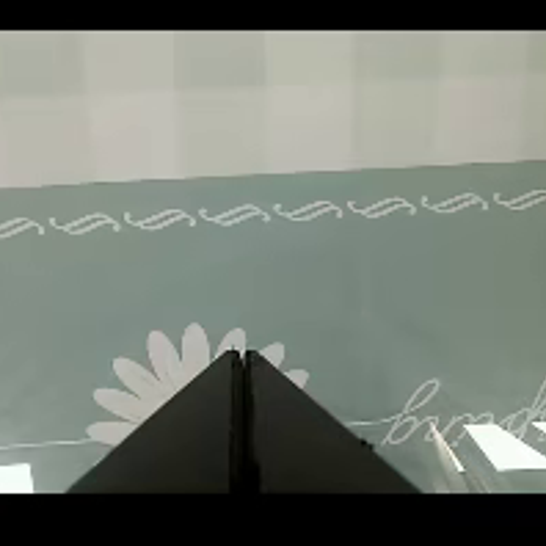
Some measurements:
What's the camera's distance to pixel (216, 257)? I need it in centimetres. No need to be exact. 32 centimetres.
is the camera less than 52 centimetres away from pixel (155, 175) Yep.
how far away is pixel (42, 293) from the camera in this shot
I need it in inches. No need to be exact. 12 inches.
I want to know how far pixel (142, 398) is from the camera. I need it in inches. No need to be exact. 13 inches.
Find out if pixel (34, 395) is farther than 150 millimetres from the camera Yep.
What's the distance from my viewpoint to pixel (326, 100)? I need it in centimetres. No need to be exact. 30 centimetres.
